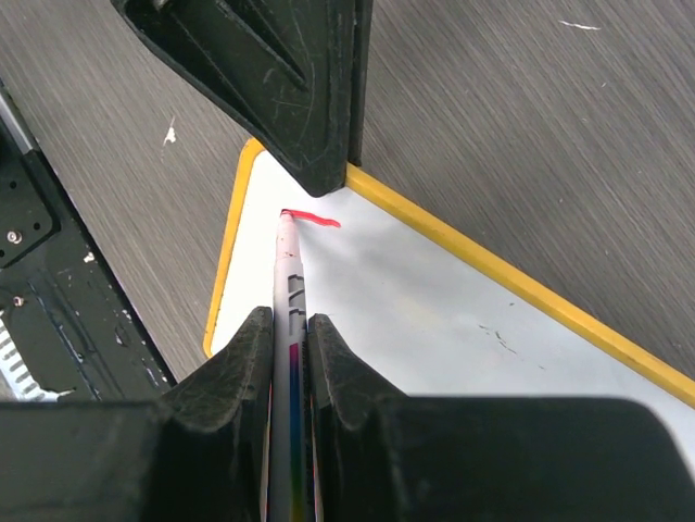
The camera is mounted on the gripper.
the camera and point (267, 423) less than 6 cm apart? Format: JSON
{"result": false}
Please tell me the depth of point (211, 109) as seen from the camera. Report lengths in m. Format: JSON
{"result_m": 0.347}
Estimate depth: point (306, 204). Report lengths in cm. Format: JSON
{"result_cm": 17.8}
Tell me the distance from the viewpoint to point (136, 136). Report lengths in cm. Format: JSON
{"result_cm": 35.4}
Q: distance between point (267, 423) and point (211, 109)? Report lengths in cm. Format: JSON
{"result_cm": 29.8}
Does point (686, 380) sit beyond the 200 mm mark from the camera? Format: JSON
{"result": false}
